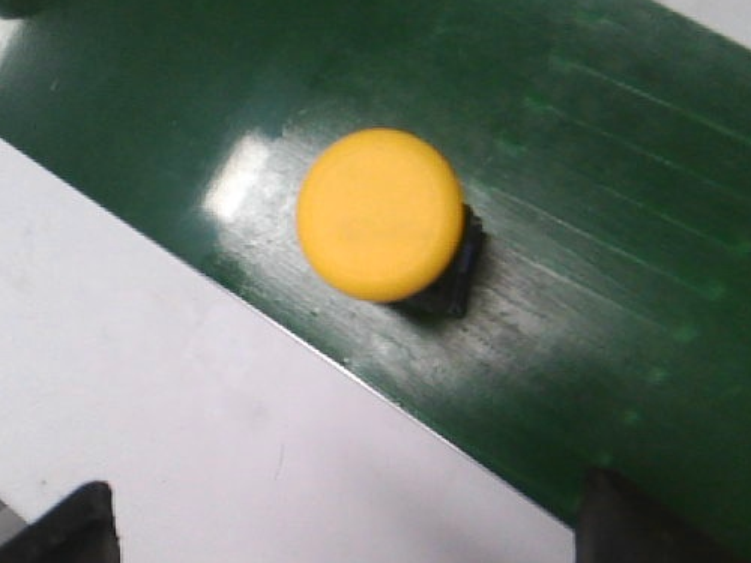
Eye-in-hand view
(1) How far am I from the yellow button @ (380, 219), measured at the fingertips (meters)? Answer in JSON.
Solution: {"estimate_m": 0.070}
